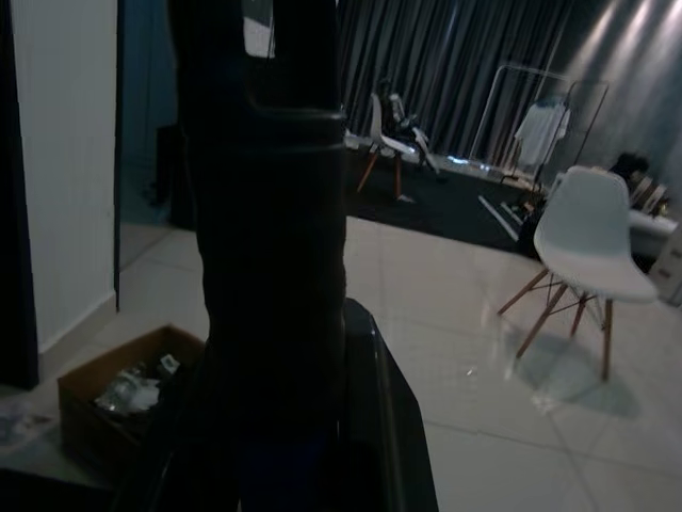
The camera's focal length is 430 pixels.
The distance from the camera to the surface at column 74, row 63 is 87.2 cm.
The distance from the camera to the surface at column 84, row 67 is 90.1 cm.
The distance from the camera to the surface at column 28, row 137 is 79.7 cm.
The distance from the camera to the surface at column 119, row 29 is 98.2 cm.
